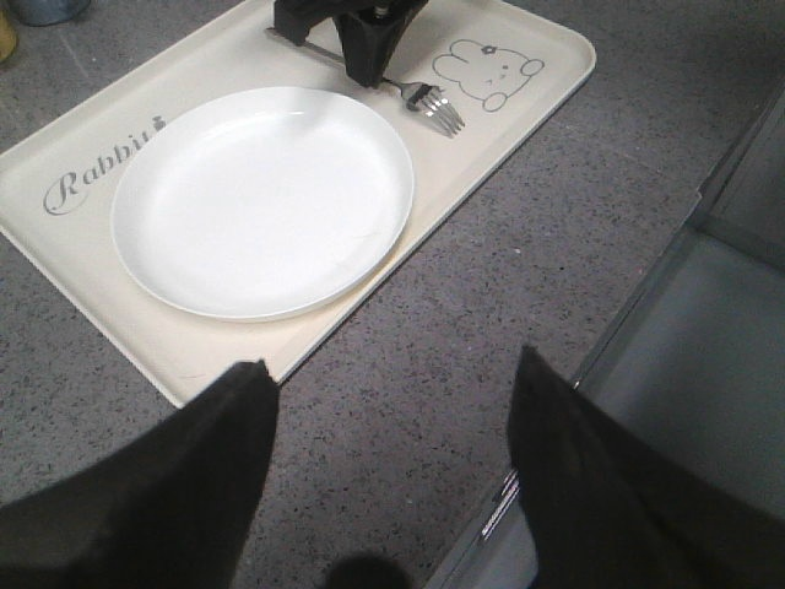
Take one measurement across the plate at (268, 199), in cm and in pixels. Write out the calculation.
True size ≈ 18.3 cm
Edge pixels: (113, 204), (411, 204)
Size in pixels = 411 - 113 = 298 px
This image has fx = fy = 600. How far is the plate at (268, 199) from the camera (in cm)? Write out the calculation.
Depth = focal length * true size / size in pixels = 600 * 18.3 / 298 = 36.8 cm
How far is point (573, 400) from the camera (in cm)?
9.9
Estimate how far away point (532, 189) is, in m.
0.381
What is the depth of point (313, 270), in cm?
35.3
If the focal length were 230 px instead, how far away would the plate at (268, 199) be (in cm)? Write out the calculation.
Depth = focal length * true size / size in pixels = 230 * 18.3 / 298 = 14.1 cm
